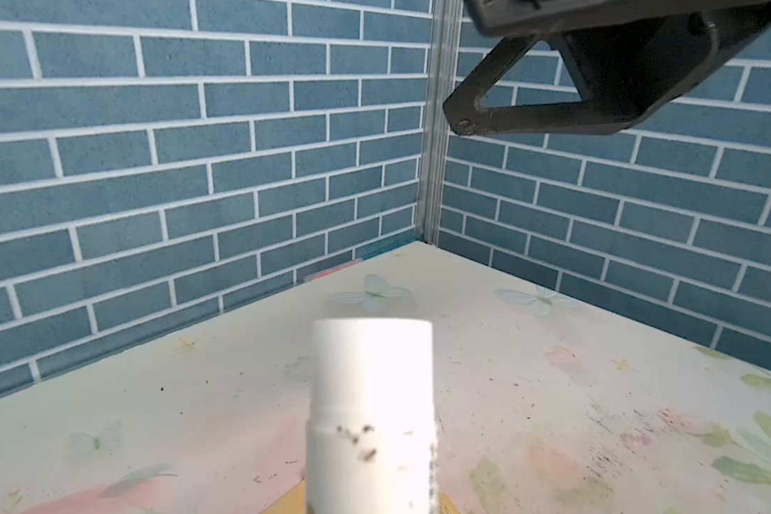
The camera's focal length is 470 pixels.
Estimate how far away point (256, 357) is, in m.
0.521
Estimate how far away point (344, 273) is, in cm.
71.1
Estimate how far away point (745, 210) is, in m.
0.567
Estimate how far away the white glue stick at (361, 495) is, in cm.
8.2
